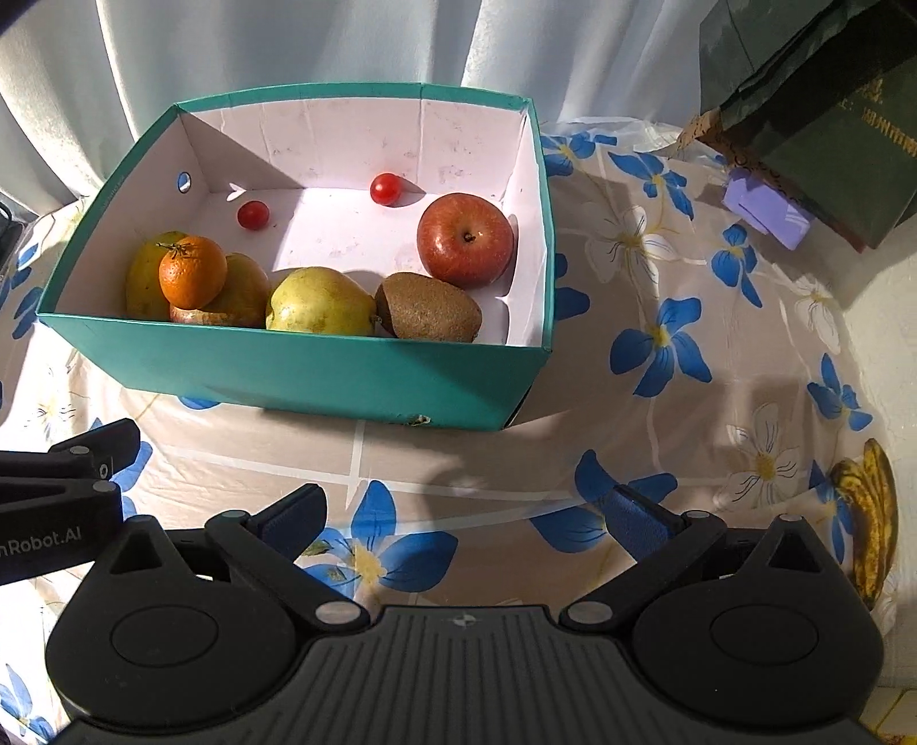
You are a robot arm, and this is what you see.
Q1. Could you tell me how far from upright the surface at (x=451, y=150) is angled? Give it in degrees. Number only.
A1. 1

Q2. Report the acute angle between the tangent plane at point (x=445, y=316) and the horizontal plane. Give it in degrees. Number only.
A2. 20

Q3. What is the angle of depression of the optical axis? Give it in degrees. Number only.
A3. 65

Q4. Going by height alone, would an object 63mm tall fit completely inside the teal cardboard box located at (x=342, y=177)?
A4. Yep.

